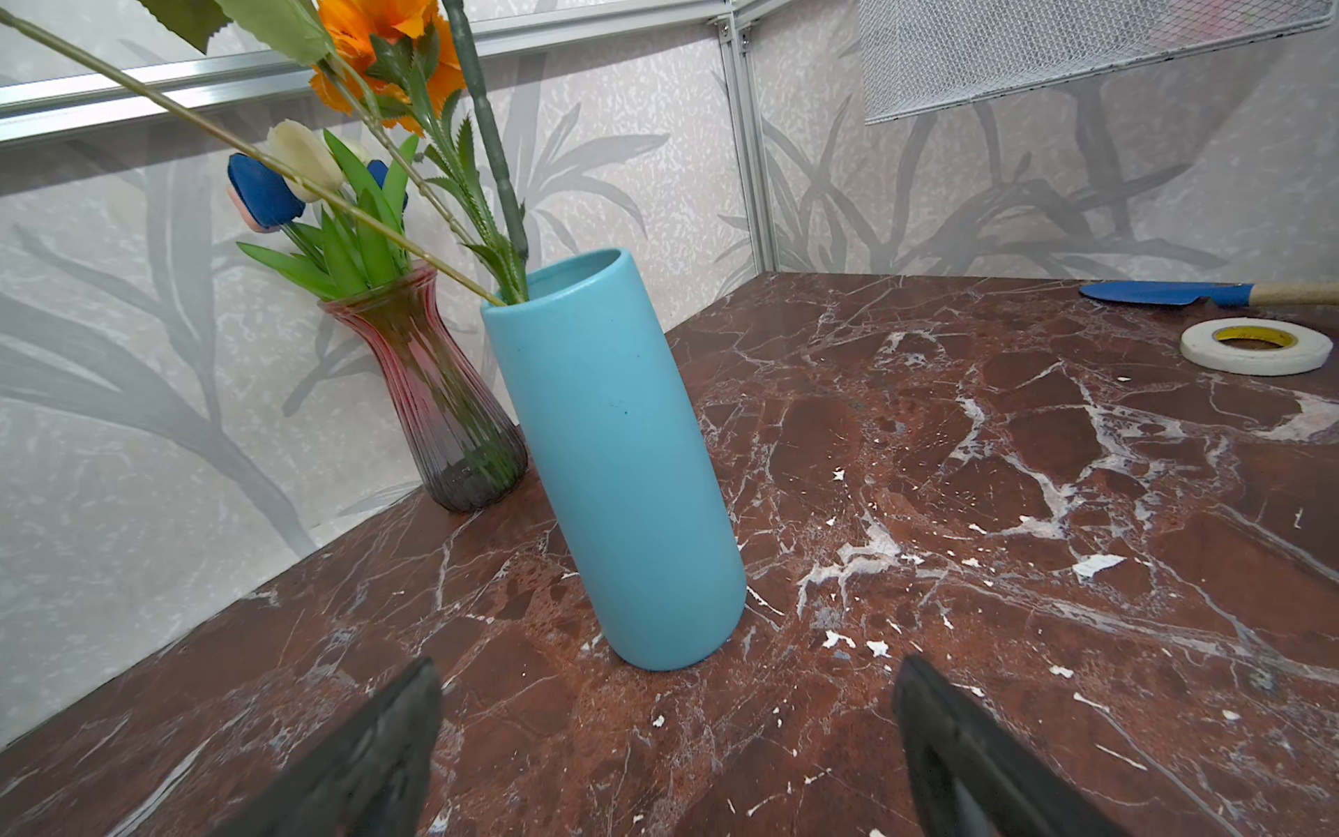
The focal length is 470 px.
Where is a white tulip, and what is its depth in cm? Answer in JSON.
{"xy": [295, 144], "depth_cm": 30.6}
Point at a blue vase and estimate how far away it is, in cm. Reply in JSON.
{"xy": [593, 379], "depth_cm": 20.1}
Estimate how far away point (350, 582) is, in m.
0.44
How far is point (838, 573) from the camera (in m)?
0.31
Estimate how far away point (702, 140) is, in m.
0.77
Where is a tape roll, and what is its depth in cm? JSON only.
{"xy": [1211, 356], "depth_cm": 36.4}
